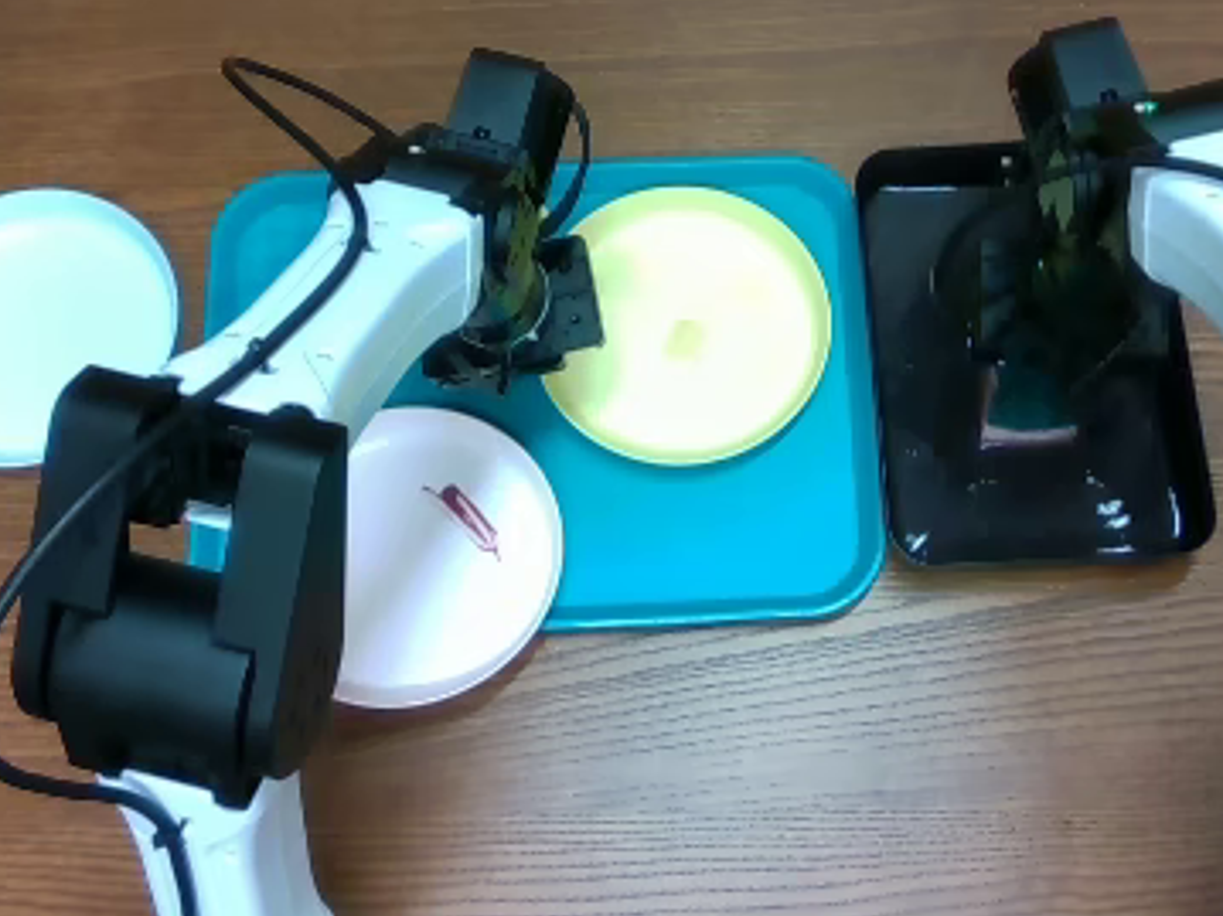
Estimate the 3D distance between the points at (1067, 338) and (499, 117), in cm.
32.0
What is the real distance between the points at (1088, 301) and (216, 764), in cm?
47.9
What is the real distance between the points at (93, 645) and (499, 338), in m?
0.336
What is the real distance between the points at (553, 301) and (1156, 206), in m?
0.324
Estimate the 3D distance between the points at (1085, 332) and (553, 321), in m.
0.280
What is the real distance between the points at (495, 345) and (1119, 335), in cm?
33.2
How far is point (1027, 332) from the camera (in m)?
0.831
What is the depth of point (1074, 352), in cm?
82.8
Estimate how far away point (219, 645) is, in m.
0.502
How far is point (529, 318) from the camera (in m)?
0.801
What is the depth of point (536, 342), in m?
0.833
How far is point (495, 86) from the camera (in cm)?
75.1
